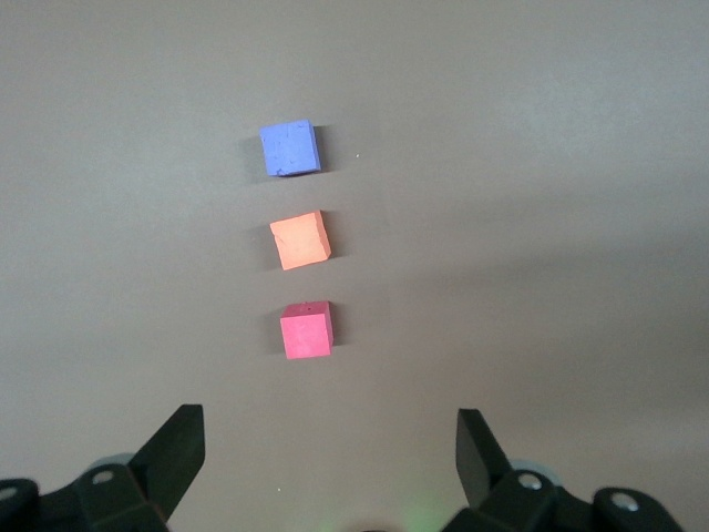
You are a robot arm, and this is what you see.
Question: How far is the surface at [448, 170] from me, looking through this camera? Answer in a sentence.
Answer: I'd estimate 0.582 m.

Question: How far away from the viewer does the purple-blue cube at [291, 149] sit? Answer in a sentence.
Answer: It's about 0.523 m away.

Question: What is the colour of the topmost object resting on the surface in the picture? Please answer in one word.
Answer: Blue

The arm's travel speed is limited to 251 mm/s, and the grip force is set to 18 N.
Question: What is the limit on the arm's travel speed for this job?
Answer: The arm's travel speed is limited to 251 mm/s.

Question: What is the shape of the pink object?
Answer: The pink object is a cube.

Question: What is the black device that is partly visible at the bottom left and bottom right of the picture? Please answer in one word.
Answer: Gripper

